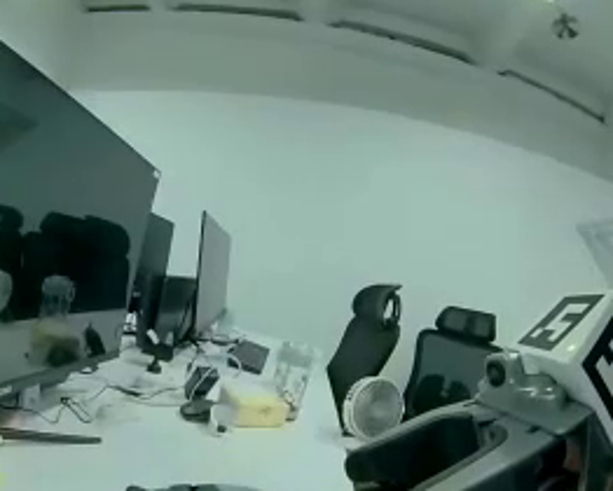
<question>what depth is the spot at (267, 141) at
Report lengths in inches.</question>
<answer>113in</answer>
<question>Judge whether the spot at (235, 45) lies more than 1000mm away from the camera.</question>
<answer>Yes</answer>
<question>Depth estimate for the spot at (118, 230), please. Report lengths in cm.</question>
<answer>51cm</answer>
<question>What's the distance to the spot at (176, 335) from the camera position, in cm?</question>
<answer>115cm</answer>
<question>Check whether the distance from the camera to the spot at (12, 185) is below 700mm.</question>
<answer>Yes</answer>
